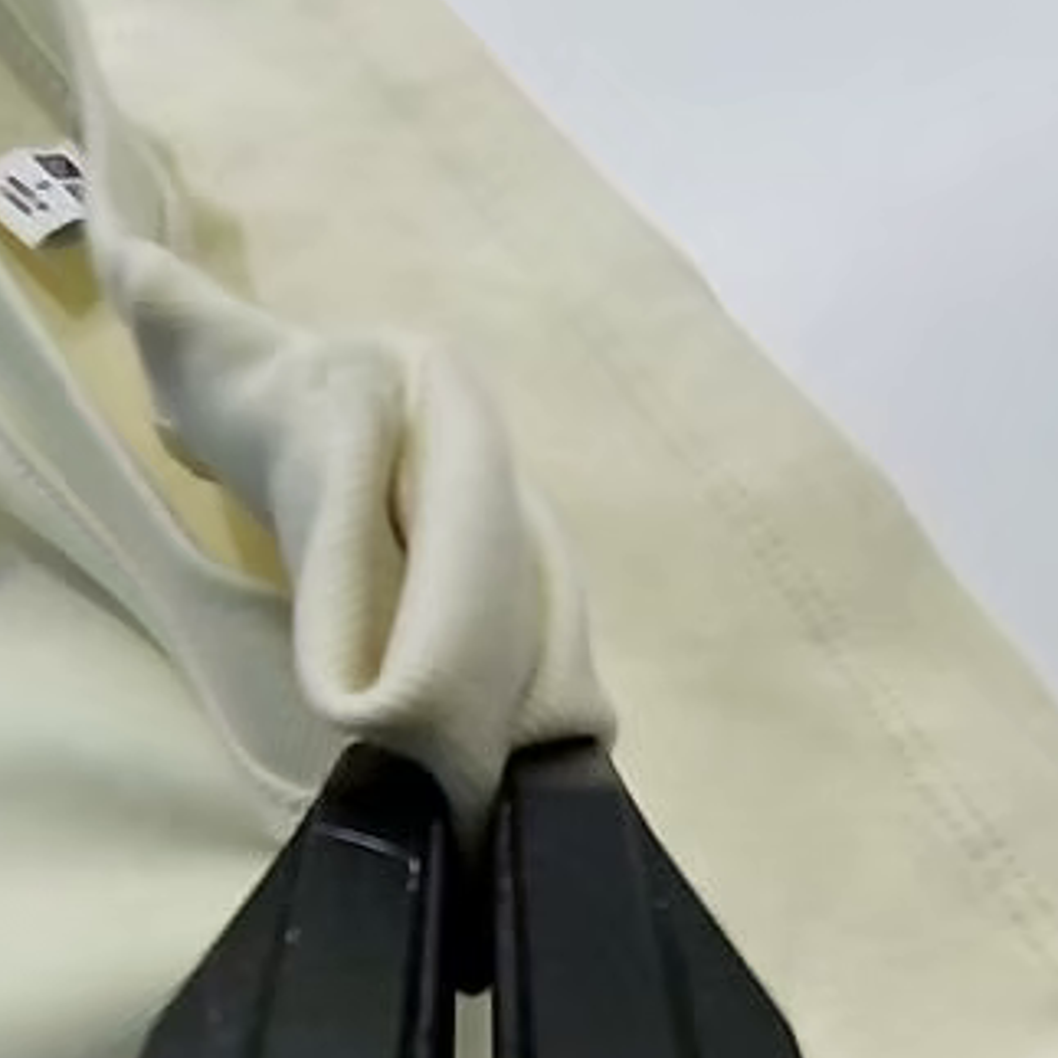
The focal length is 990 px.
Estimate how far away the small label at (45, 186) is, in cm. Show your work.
True size ≈ 1.9 cm
Endpoints: (0, 221), (81, 160)
Size in the image = sqrt((81 - 0)^2 + (221 - 160)^2) = 101 px
Distance = focal length * true size / size in the image = 990 * 1.9 / 101 = 18.6 cm
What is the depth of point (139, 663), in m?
0.14
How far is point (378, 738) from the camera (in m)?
0.08
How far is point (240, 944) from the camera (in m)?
0.07
